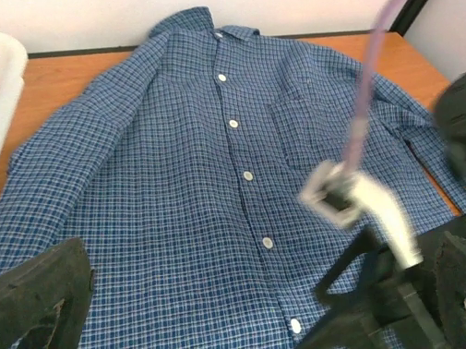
The distance between the camera and the shirt seen at (176,183) comes out to 41 centimeters.
The sideways correction needed to align the end effector with the shirt seen at (176,183) is 10 centimeters left.
